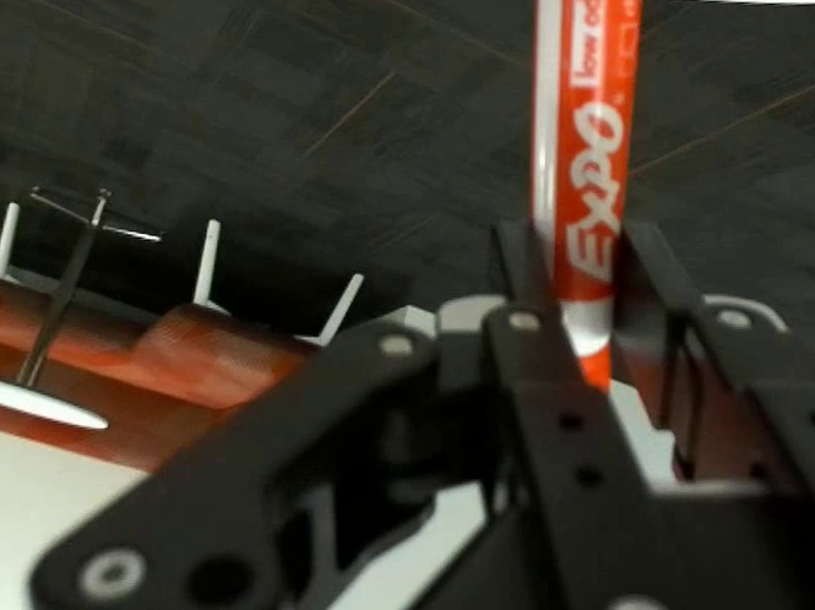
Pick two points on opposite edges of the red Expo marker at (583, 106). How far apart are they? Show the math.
True size ≈ 1.7 cm
Opposite edges: (533, 104), (633, 108)
Apparent size = √((633 − 533)² + (108 − 104)²) = 100 px
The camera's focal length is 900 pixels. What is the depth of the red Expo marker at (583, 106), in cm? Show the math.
Depth = focal length × true size ÷ apparent size = 900 × 1.7 ÷ 100 = 15.3 cm
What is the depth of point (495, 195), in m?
3.063
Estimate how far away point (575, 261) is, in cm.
16.1
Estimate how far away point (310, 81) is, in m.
2.561
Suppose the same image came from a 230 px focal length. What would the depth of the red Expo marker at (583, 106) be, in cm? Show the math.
Depth = focal length × true size ÷ apparent size = 230 × 1.7 ÷ 100 = 3.9 cm
